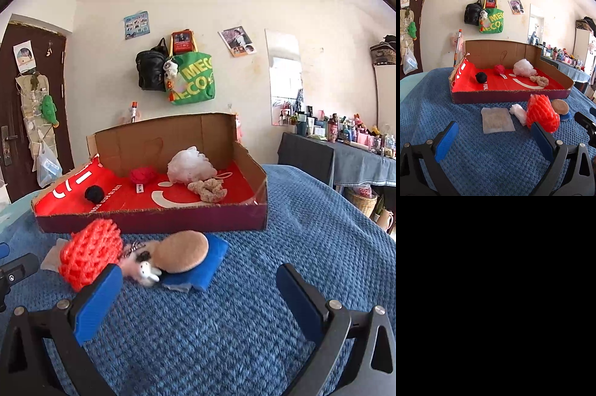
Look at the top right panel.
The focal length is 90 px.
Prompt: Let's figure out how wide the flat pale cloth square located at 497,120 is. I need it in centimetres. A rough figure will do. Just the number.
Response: 6

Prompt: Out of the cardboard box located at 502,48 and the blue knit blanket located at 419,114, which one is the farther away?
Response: cardboard box

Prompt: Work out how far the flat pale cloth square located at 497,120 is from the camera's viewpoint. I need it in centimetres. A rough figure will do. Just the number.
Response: 17

